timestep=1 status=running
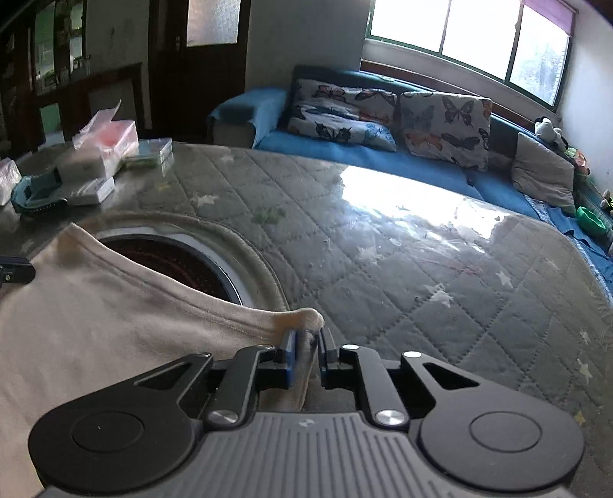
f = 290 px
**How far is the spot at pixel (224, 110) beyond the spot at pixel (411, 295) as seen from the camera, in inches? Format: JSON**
{"value_in": 34.1}

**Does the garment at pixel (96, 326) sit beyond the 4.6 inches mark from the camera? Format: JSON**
{"value": true}

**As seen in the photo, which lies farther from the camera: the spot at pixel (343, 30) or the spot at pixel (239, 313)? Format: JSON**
{"value": "spot at pixel (343, 30)"}

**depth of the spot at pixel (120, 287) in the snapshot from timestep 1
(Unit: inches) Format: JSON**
{"value_in": 7.6}

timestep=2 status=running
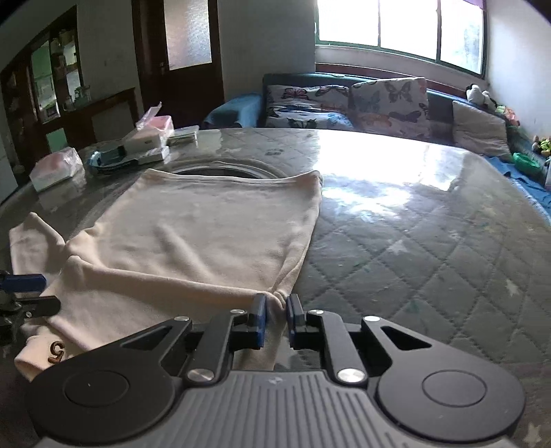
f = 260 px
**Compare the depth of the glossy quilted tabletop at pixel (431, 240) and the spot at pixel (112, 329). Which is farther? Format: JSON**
{"value": "glossy quilted tabletop at pixel (431, 240)"}

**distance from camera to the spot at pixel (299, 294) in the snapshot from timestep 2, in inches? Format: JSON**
{"value_in": 7.8}

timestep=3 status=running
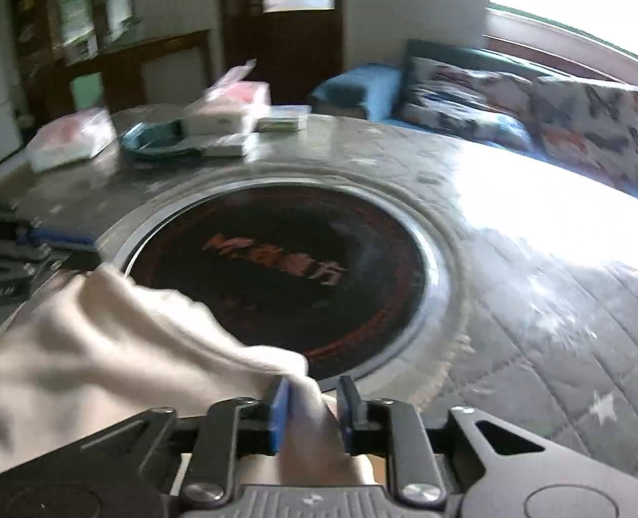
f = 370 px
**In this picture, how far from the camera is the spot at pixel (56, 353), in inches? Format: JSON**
{"value_in": 6.8}

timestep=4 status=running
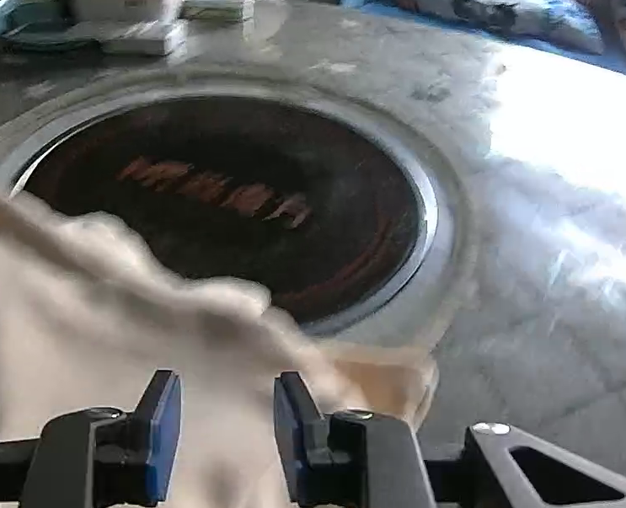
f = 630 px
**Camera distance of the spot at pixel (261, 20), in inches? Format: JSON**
{"value_in": 22.2}

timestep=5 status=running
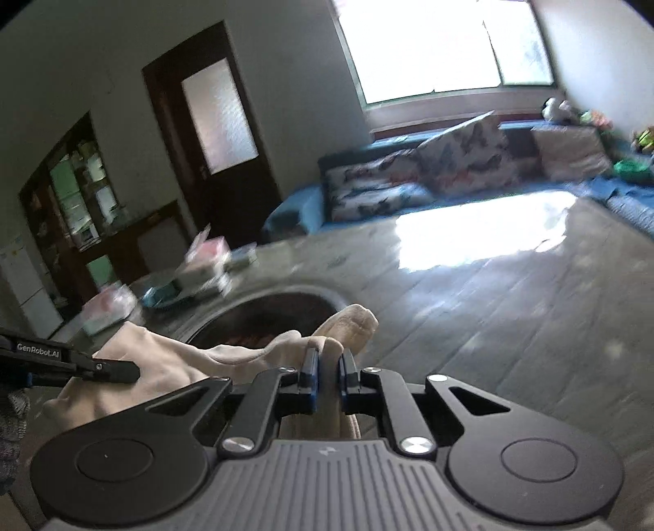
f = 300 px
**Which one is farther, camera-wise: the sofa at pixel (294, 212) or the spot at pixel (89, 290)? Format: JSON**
{"value": "spot at pixel (89, 290)"}

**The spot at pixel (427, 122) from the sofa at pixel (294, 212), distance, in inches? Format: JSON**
{"value_in": 58.1}

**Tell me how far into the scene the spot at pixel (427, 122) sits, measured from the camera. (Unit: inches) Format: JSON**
{"value_in": 82.4}

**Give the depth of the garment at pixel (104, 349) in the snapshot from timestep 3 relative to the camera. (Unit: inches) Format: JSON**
{"value_in": 6.9}

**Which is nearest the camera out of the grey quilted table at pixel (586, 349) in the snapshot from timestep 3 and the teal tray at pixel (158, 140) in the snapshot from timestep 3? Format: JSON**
{"value": "grey quilted table"}

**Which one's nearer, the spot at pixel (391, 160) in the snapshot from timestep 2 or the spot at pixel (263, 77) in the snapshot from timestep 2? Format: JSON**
{"value": "spot at pixel (391, 160) in the snapshot from timestep 2"}

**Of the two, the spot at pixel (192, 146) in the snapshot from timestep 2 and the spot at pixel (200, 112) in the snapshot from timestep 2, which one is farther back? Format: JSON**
{"value": "spot at pixel (200, 112) in the snapshot from timestep 2"}

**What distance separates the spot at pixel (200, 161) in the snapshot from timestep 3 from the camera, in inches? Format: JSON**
{"value_in": 16.4}

